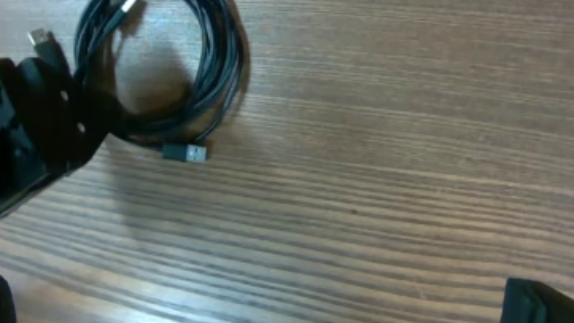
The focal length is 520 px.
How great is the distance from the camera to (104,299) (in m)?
0.390

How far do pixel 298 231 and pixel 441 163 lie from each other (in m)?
0.100

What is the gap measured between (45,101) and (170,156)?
105 millimetres

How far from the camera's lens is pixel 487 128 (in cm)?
30.3

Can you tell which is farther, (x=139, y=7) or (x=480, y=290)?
(x=139, y=7)

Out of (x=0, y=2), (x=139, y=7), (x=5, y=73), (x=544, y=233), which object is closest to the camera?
(x=5, y=73)

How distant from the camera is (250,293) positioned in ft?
1.162

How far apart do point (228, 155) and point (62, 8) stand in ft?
0.594

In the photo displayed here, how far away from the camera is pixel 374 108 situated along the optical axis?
12.66 inches

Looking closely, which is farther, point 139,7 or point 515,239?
point 139,7

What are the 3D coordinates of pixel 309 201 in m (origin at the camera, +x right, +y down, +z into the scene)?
(0.014, 0.025, 0.338)

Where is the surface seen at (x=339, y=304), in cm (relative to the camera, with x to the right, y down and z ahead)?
(3.3, 8.9, 33.6)

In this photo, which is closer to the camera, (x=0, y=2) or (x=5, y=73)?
(x=5, y=73)

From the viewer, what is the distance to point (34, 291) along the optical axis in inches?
16.11

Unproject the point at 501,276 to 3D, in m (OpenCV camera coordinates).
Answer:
(0.123, 0.065, 0.307)

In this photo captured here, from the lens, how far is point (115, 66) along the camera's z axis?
376 millimetres

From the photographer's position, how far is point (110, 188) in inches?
15.06

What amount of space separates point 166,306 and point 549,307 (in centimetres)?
32.4

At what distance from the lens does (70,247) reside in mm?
396

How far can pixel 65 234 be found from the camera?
0.397m

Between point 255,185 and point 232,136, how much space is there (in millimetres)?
37

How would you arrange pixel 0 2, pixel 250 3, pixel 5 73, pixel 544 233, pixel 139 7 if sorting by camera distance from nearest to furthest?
pixel 5 73 → pixel 544 233 → pixel 250 3 → pixel 139 7 → pixel 0 2

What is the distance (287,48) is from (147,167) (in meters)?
0.133
